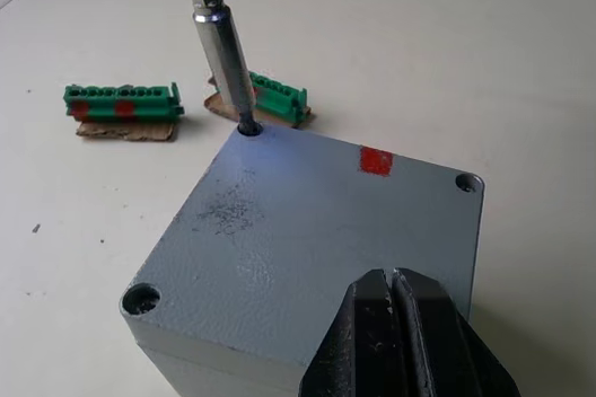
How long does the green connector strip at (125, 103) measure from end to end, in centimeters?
4.8 cm
